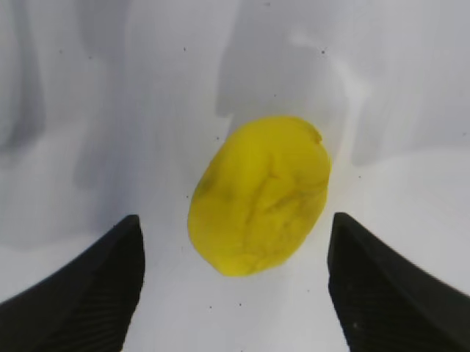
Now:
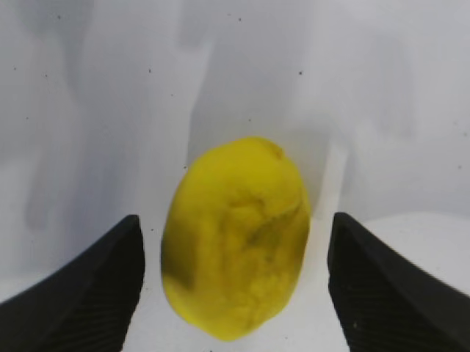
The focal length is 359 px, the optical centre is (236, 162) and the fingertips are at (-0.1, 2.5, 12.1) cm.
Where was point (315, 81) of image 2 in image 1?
[336, 60]
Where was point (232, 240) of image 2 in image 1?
[260, 202]
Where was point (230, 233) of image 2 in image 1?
[259, 197]
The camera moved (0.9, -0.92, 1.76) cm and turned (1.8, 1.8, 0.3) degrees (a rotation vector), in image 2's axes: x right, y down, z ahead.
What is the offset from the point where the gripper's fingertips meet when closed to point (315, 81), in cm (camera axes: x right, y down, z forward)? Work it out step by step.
Match in image 1: (336, 60)
Lens distortion: small
Corrected for the turn = (336, 60) rotated by (-1.8, -1.8, -0.3) degrees = (323, 72)
Shift in y = 72 − 81 = -9 px, too small to triangulate
Depth ≈ 14.1 cm
Right of the camera = (x − centre x) × depth ÷ focal length = (315 − 236) × 14.1 ÷ 359 = 3.1 cm
Down from the camera = (y − centre y) × depth ÷ focal length = (81 − 162) × 14.1 ÷ 359 = -3.2 cm
Offset = (right, down, depth) − fingertips = (3.1, -3.2, 14.1) − (-0.1, 2.5, 12.1) = (3.2, -5.7, 2.0) cm
Between the fingers? no
